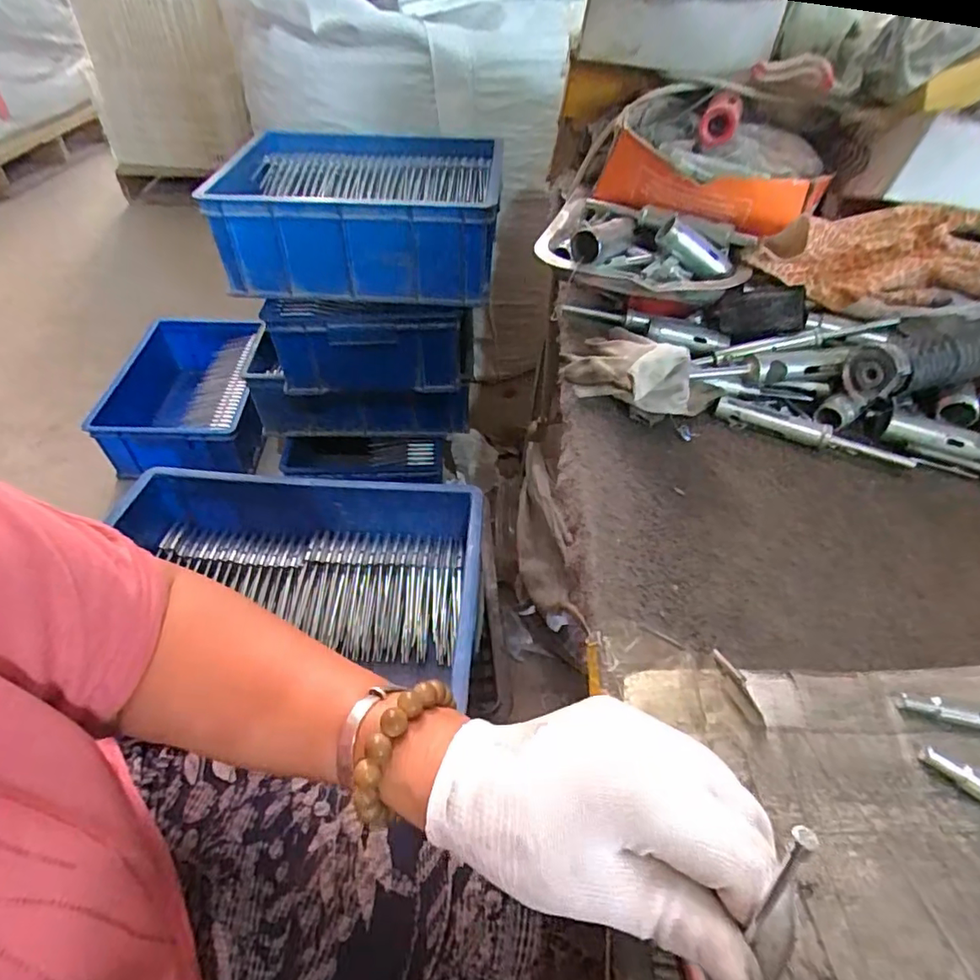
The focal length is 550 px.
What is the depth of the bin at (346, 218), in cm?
84.8
